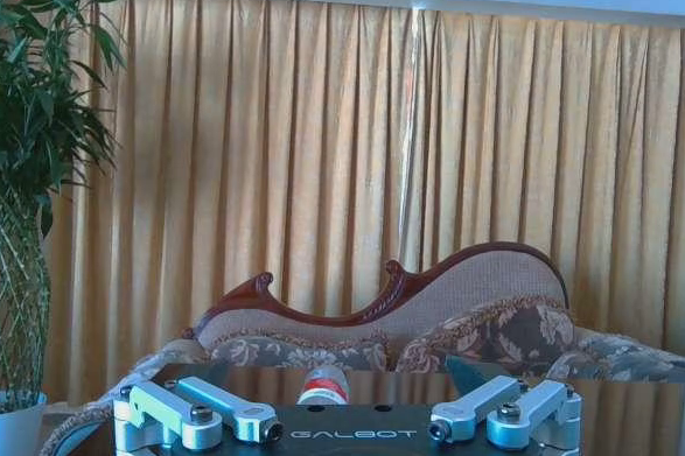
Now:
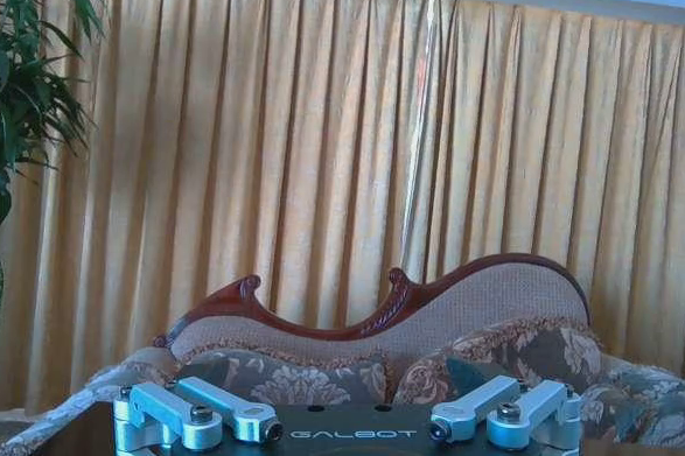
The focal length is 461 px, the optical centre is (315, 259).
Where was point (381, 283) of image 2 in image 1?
[380, 274]
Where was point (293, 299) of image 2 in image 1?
[302, 291]
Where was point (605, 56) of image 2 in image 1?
[577, 57]
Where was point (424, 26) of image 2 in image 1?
[409, 39]
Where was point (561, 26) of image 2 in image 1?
[536, 31]
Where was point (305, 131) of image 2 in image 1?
[306, 140]
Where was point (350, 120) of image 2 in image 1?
[346, 128]
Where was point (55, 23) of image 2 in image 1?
[78, 56]
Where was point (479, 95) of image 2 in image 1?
[463, 98]
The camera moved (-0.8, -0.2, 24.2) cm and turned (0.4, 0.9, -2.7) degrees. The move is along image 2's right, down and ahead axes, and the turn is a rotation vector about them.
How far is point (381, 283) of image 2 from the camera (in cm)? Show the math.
In image 1: (380, 274)
Lens distortion: small
Corrected for the turn = (380, 274) rotated by (-0.4, -0.9, 2.7) degrees = (372, 280)
Parallax in x = 372 - 381 = -9 px, too small to triangulate
Depth by eye ≈ 230.4 cm
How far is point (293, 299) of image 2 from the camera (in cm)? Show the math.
In image 1: (302, 291)
Lens distortion: small
Corrected for the turn = (302, 291) rotated by (-0.4, -0.9, 2.7) degrees = (293, 293)
Parallax in y = 293 - 299 = -6 px, too small to triangulate
Depth by eye ≈ 228.7 cm
